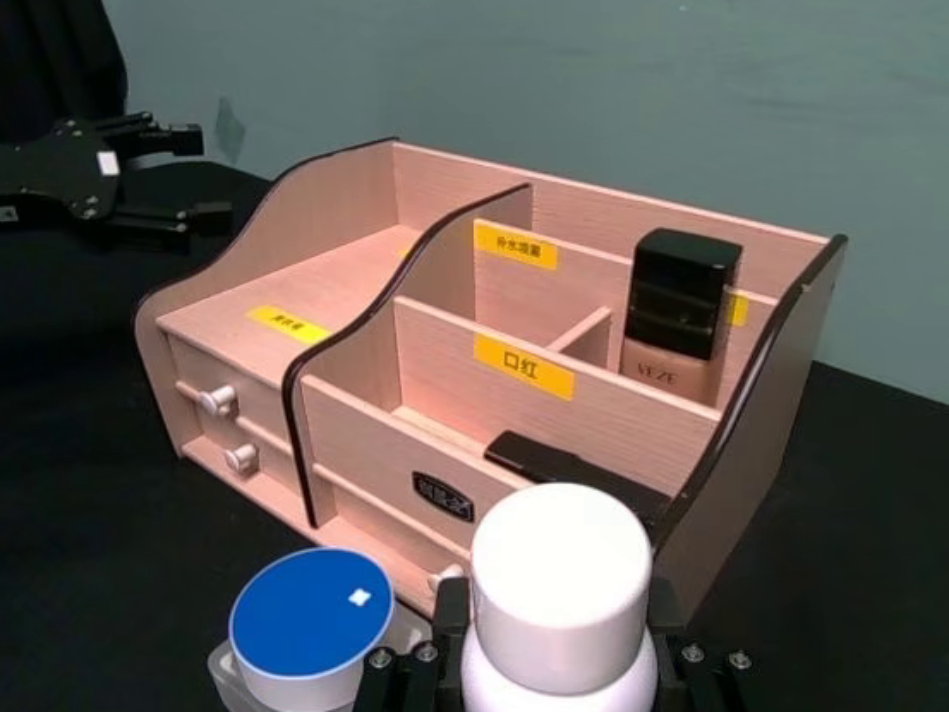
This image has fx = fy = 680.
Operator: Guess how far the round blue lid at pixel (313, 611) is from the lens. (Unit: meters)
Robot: 0.225 meters.
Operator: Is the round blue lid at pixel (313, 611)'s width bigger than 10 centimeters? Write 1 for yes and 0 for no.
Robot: 0
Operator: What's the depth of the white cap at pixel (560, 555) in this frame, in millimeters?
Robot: 123 millimeters.
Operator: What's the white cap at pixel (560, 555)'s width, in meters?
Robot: 0.031 meters.
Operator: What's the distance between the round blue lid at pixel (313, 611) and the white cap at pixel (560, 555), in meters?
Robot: 0.136 meters.
